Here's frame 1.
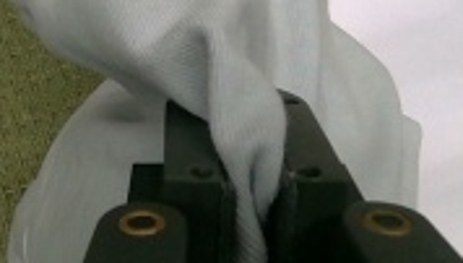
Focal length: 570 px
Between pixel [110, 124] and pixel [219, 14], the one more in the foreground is pixel [219, 14].
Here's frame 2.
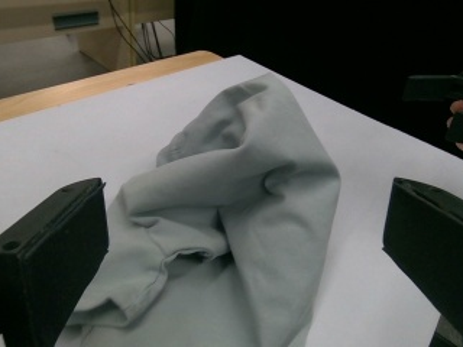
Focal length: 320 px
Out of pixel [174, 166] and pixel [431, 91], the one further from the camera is pixel [431, 91].
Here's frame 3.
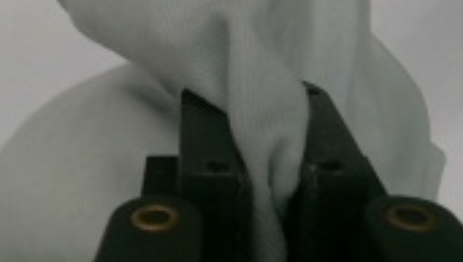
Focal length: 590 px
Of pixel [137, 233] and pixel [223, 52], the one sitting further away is pixel [223, 52].
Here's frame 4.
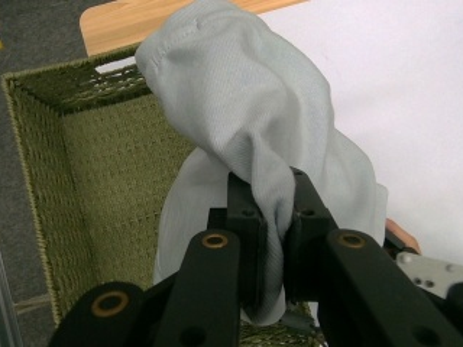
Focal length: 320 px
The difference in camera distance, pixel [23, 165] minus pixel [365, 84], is -139 millimeters.
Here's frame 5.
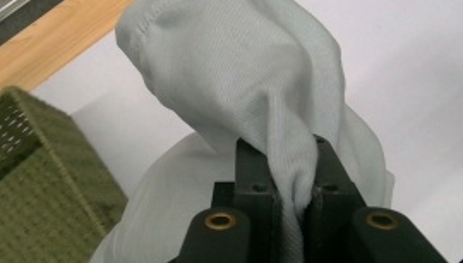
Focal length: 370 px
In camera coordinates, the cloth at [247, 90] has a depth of 96 millimeters.
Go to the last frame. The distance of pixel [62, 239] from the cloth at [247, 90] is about 425 millimeters.
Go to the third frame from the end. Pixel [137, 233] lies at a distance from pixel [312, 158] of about 28 millimeters.
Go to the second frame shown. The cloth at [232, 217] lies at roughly 265 millimeters from the camera.
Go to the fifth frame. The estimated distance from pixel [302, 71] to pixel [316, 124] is 25 millimeters.
